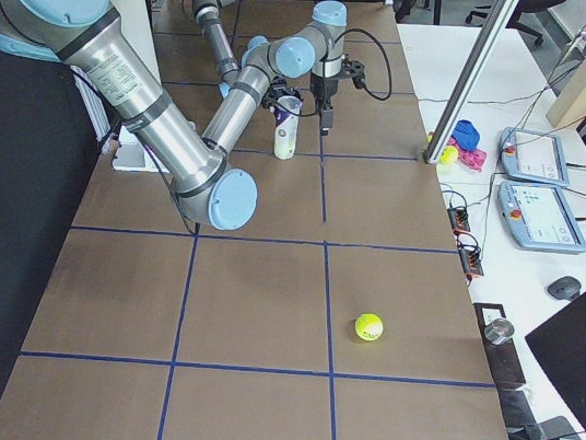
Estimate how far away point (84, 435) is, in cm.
92.7
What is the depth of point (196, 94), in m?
1.662
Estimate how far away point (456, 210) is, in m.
1.379
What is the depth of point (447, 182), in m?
1.523
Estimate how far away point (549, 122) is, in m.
1.732
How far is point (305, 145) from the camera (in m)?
1.495
